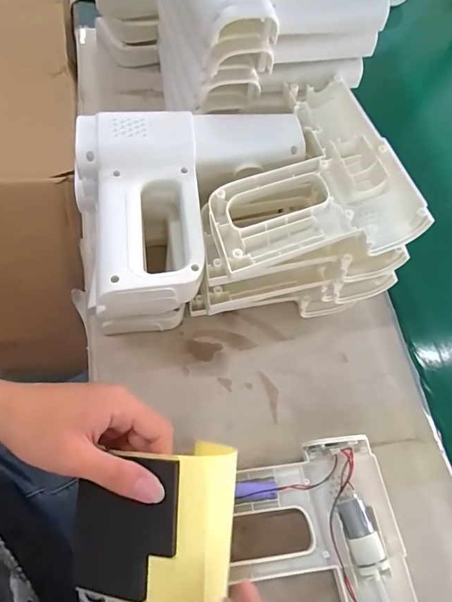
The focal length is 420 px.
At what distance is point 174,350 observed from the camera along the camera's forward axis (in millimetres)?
439

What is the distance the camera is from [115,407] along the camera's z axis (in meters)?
0.293

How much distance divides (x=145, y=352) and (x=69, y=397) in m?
0.145

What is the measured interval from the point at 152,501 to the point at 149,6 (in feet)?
1.885

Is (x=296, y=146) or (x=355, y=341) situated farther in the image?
(x=355, y=341)

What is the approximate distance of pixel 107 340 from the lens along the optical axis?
0.434 m

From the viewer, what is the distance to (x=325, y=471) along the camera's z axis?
401 millimetres

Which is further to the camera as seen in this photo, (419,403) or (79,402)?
(419,403)

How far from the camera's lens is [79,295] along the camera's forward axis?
507 millimetres

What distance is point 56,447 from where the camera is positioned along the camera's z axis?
27.7cm

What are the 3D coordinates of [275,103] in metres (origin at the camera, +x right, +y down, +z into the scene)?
(0.055, -0.218, 0.463)

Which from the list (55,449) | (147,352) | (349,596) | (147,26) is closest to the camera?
(55,449)

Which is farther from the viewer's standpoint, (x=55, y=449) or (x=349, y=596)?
(x=349, y=596)

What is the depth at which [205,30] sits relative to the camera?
375 millimetres

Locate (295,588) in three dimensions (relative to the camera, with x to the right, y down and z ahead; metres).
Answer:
(0.062, 0.259, 0.372)

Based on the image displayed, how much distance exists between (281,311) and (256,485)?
18.4 cm

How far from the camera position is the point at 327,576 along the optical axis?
369mm

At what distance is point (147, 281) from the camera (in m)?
0.323

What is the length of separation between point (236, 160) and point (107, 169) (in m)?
0.116

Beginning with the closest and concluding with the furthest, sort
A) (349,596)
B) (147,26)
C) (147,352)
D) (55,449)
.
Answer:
(55,449), (349,596), (147,352), (147,26)

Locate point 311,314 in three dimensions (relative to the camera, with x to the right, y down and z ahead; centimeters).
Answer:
(9.7, 1.5, 47.1)

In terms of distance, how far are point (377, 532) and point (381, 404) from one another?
123 millimetres

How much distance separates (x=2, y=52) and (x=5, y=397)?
67.2 centimetres
